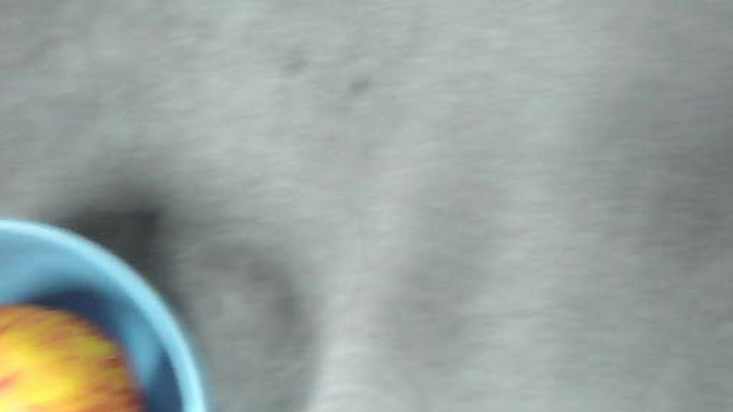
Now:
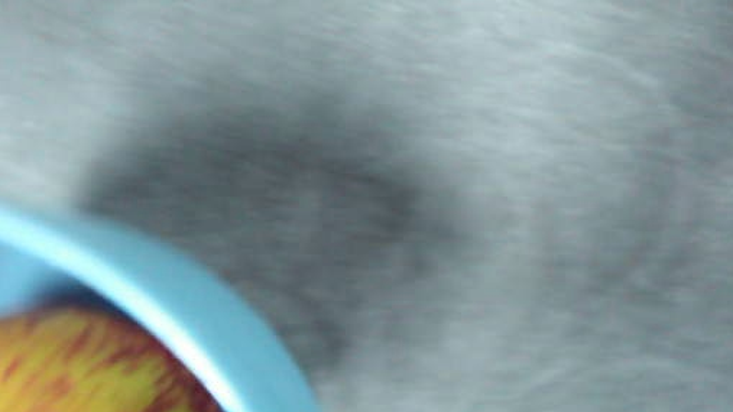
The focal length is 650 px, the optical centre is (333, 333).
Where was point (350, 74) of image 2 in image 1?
[166, 204]
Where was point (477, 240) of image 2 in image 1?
[248, 290]
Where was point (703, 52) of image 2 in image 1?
[348, 181]
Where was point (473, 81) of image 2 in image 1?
[234, 203]
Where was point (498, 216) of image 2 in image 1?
[257, 275]
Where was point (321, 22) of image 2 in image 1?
[147, 177]
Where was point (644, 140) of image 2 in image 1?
[327, 227]
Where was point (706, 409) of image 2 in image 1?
[385, 371]
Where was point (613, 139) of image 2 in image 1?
[312, 228]
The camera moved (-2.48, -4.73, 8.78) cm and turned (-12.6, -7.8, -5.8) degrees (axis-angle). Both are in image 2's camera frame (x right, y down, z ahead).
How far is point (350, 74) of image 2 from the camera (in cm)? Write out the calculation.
In image 1: (166, 204)
Lens distortion: small
Corrected for the turn = (166, 204) rotated by (12.6, 7.8, 5.8) degrees = (271, 38)
Shift in x = 271 − 350 = -79 px
Pixels from centre = 271 − 333 = -62 px
Depth = (focal length × move right − pixels from centre × move ahead) / shift = (650 × (-2.48) − (-62) × 8.78) / (-79) = (-1612 − (-544.36)) / (-79) = -1067.64 / (-79) = 13.5 cm
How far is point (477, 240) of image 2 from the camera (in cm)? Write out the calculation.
In image 1: (248, 290)
Lens distortion: small
Corrected for the turn = (248, 290) rotated by (12.6, 7.8, 5.8) degrees = (348, 139)
Shift in x = 348 − 477 = -129 px
Pixels from centre = 348 − 333 = 15 px
Depth = (focal length × move right − pixels from centre × move ahead) / shift = (650 × (-2.48) − 15 × 8.78) / (-129) = (-1612 − 131.7) / (-129) = -1743.7 / (-129) = 13.5 cm
